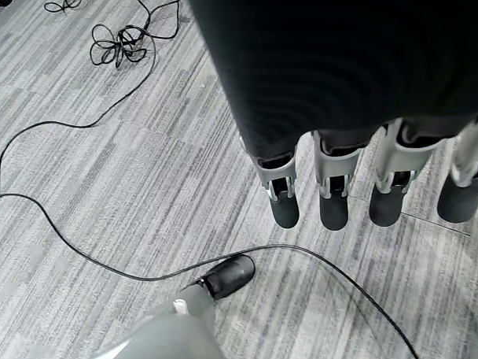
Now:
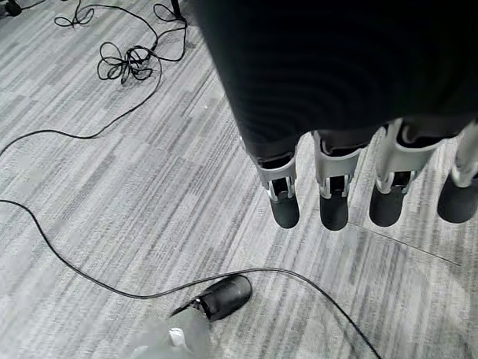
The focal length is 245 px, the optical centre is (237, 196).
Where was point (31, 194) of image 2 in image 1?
[37, 186]
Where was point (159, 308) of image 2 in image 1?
[166, 289]
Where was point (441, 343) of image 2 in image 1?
[446, 313]
